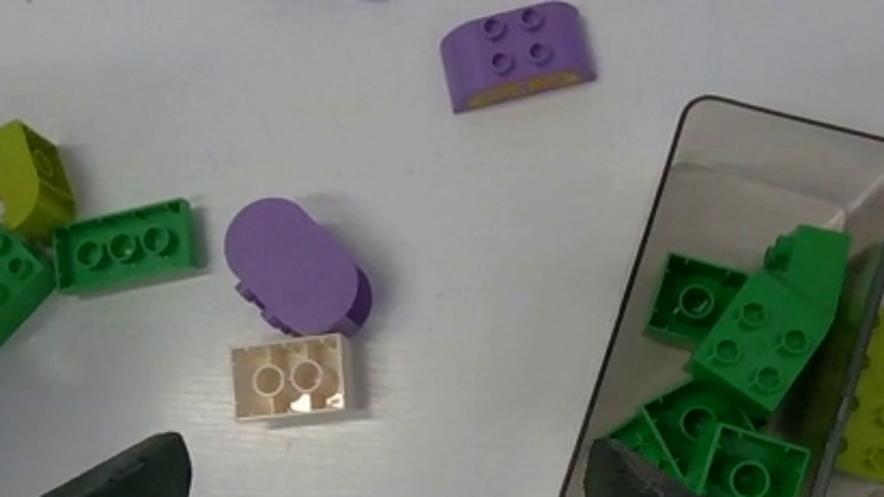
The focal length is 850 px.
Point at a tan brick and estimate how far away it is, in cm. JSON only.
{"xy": [291, 379], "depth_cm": 34.5}
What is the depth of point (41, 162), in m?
0.379
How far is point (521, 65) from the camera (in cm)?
35.1
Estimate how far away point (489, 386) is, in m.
0.352
